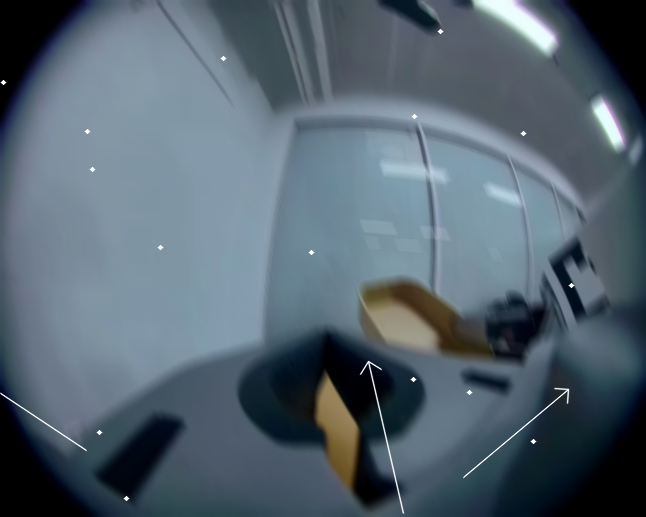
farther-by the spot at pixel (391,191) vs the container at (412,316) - 67.2 cm.
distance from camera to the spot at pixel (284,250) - 90.9 cm.
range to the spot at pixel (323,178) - 91.9 cm.
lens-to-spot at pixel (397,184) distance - 86.8 cm.
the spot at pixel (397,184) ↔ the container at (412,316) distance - 94.5 cm.
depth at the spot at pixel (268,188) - 91.7 cm.
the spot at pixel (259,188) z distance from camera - 92.3 cm.
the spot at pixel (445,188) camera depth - 82.2 cm.
